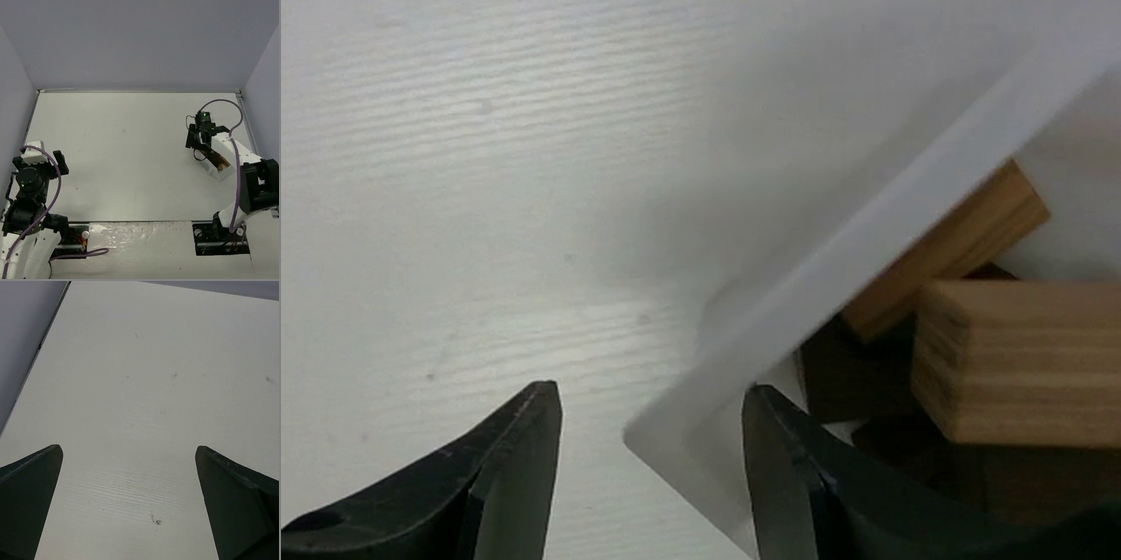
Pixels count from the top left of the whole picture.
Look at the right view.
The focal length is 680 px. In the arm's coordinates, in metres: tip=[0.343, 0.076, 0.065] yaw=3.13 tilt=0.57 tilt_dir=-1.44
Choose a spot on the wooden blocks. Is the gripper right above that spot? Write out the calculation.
Wooden blocks: at (1059, 358)
Going straight down, the gripper lands at: (669, 312)
Error right in the picture: about 0.086 m
Error up in the picture: about 0.010 m (measured in the arm's xy plane; from this camera angle, the point appears below the landing spot)
Picture right, in the arm's axes = (cos(yaw), sin(yaw)) = (cos(3.13), sin(3.13)) = (-1.000, 0.012)
Picture up, in the arm's axes = (-sin(yaw), cos(yaw)) = (-0.012, -1.000)
Move = error right * picture right + error up * picture up = 0.086 * (-1.000, 0.012) + 0.010 * (-0.012, -1.000) = (-0.086, -0.009) m
Goal = tip + move = (0.343, 0.076) + (-0.086, -0.009) = (0.257, 0.067) m
Length of the move = sqrt((-0.086)^2 + (-0.009)^2) = 0.086 m
Lined up (within 0.02 m)? 0.086 >= 0.02, so no
